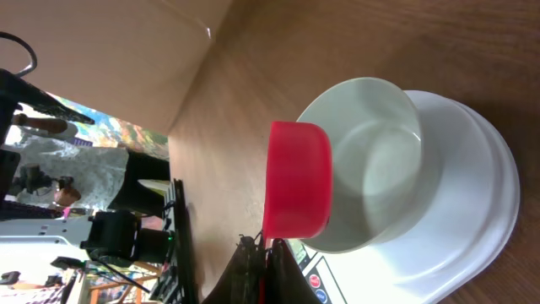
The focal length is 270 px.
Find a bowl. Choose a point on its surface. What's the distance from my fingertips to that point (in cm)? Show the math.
Where the fingertips would meet: at (267, 252), depth ≈ 9.5 cm
Bowl: at (364, 112), depth ≈ 21.5 cm
Ahead = object depth − fingertip depth = 21.5 − 9.5 = 12.0 cm
Right of the fingertips ≈ 7.7 cm
Down from the fingertips ≈ -6.5 cm
Distance = √(ahead² + right² + down²) = √(12.0² + 7.7² + (-6.5)²) = 15.7 cm
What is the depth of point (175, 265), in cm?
50.0
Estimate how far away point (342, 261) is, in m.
0.23
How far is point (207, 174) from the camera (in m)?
0.58
